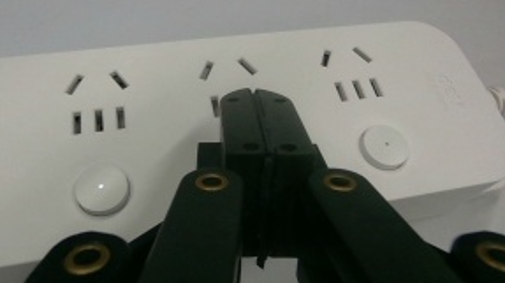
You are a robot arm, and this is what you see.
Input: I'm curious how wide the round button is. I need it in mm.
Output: 15
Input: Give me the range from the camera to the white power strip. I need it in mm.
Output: 114
